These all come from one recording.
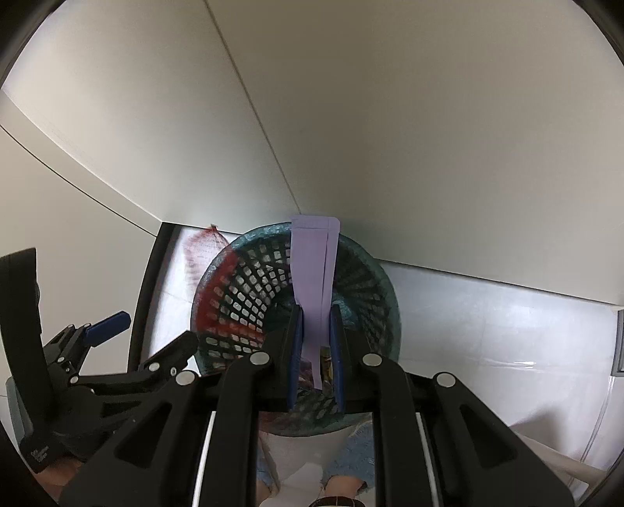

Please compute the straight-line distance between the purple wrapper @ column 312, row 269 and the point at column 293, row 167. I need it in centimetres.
13.4 centimeters
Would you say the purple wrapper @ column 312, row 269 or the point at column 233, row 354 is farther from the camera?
the point at column 233, row 354
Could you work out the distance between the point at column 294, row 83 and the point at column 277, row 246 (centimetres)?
24.6 centimeters
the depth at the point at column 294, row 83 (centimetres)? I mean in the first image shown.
12.5 centimeters
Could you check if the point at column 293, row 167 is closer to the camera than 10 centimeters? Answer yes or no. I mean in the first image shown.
no
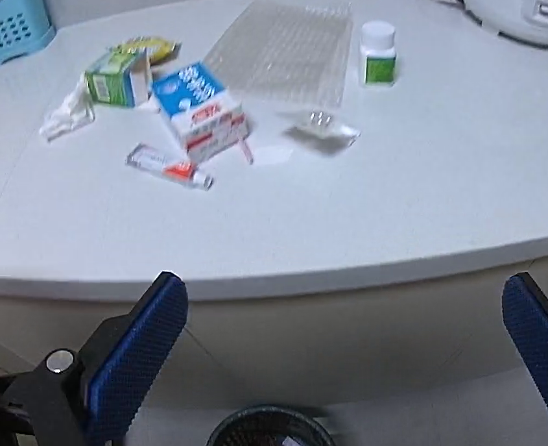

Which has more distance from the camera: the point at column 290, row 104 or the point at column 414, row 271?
the point at column 290, row 104
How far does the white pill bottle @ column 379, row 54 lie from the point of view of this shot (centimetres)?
39.1 centimeters
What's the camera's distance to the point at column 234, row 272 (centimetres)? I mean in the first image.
34.7 centimeters
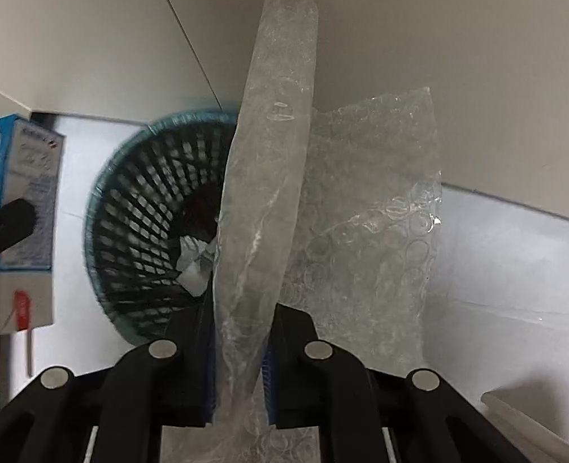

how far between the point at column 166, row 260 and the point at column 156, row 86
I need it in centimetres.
28.2 centimeters
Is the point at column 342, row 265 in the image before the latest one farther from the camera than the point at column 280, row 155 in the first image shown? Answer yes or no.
yes
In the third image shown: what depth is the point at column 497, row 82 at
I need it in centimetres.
20.8 centimeters
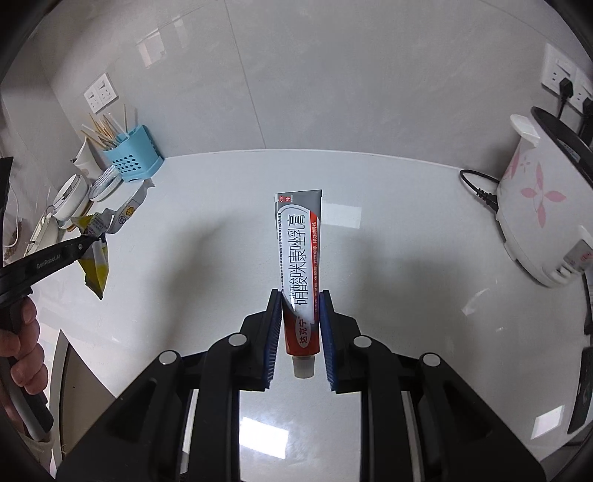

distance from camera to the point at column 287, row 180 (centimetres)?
38.9 centimeters
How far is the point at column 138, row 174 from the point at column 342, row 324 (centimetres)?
65.4 centimeters
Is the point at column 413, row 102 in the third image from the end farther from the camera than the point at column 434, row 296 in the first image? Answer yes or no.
no
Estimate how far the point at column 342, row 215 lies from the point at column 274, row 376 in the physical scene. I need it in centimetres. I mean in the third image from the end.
40.3 centimeters
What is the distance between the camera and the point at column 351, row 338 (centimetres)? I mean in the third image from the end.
48.0 centimeters
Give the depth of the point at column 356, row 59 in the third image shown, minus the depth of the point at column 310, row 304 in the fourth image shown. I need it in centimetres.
11.6 centimeters
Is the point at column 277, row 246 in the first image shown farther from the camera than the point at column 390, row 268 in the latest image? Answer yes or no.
yes
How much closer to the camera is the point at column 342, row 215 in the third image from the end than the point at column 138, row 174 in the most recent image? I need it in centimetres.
16.0 centimeters
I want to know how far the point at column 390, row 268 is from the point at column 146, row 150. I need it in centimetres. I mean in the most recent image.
61.6 centimeters
